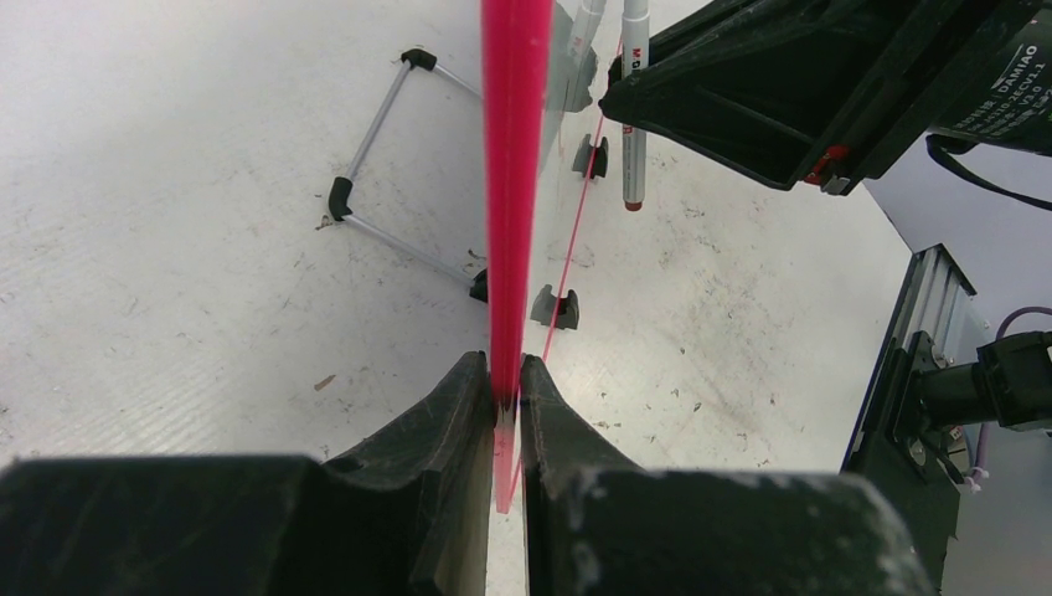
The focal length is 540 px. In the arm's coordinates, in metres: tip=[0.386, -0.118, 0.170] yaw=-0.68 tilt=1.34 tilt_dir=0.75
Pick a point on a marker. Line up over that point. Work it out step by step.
Marker: pixel (637, 185)
Where the gripper would land: (354, 445)
Gap right in the picture: about 0.084 m
Gap up in the picture: about 0.112 m
Picture right, in the arm's axes = (cos(yaw), sin(yaw)) = (cos(-0.68), sin(-0.68)) = (0.778, -0.629)
Picture up, in the arm's axes = (-sin(yaw), cos(yaw)) = (0.629, 0.778)
Move = gap right * picture right + gap up * picture up = 0.084 * (0.778, -0.629) + 0.112 * (0.629, 0.778) = (0.136, 0.034) m
Target = tip + move = (0.386, -0.118) + (0.136, 0.034) = (0.522, -0.084) m
Distance to move = sqrt(0.136^2 + 0.034^2) = 0.140 m
Lined up already (within 0.02 m)? 0.140 >= 0.02, so no
